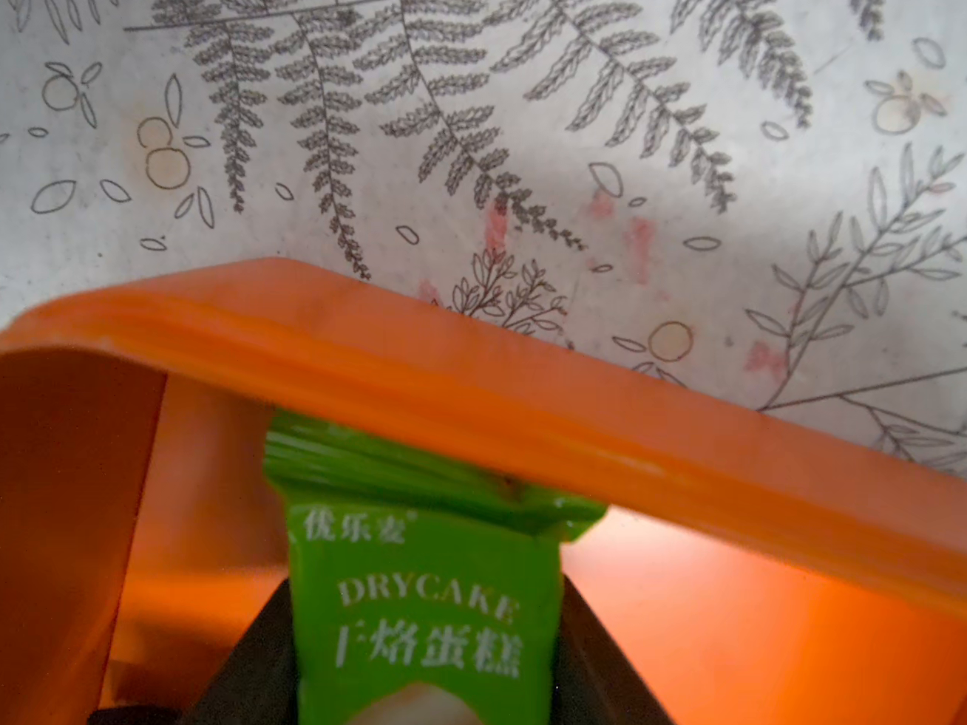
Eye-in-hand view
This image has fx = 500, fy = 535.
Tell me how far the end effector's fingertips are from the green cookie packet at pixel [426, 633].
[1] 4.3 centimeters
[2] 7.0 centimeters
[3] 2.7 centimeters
[3]
